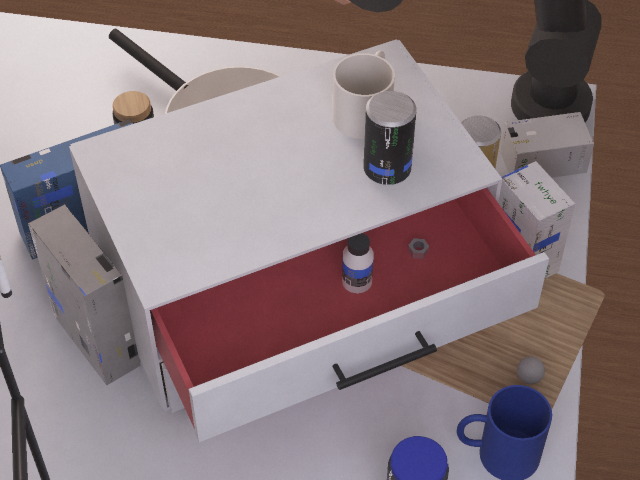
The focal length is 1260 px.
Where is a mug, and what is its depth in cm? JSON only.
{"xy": [515, 420], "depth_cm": 174.2}
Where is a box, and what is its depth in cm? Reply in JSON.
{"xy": [538, 211], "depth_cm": 179.8}
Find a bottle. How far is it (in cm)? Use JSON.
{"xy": [357, 264], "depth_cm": 169.8}
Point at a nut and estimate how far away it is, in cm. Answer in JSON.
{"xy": [420, 244], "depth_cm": 179.3}
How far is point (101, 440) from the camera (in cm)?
175.2
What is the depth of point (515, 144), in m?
2.007
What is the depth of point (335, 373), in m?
1.625
